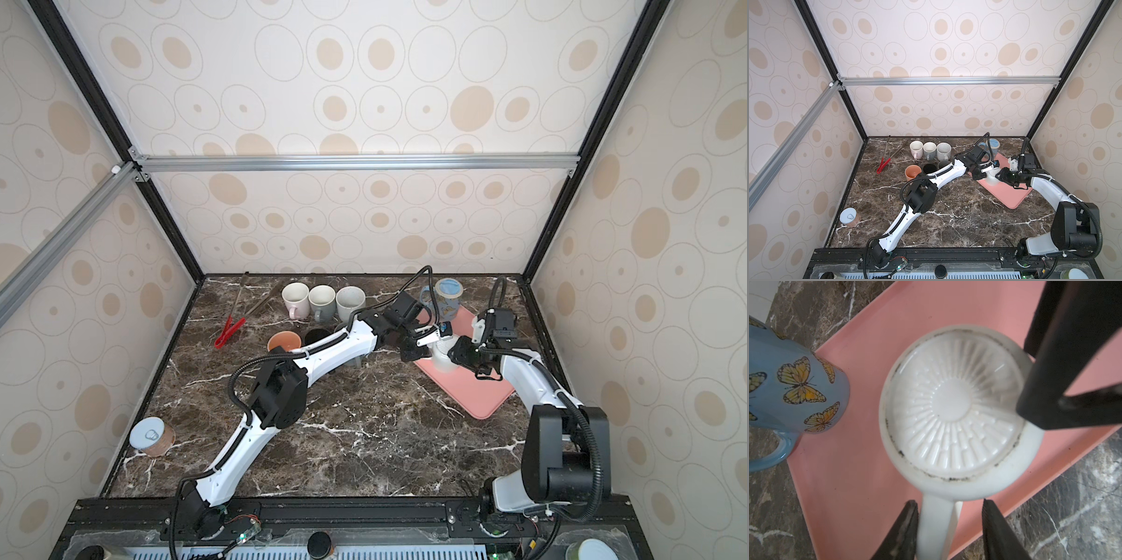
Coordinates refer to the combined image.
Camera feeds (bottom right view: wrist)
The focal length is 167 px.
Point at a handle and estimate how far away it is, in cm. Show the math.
Location: (935, 522)
Endpoints: (917, 527), (953, 535)
Size in pixels = sqrt((953 - 917)**2 + (535 - 527)**2) = 37 px
Physical size ~ 1.9 cm
Distance = focal length * physical size / size in pixels = 167 * 1.9 / 37 = 8.6 cm
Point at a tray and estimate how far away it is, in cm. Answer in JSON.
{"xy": [868, 329], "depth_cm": 22.0}
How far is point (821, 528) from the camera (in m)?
0.17
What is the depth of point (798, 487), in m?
0.18
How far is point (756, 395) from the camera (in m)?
0.13
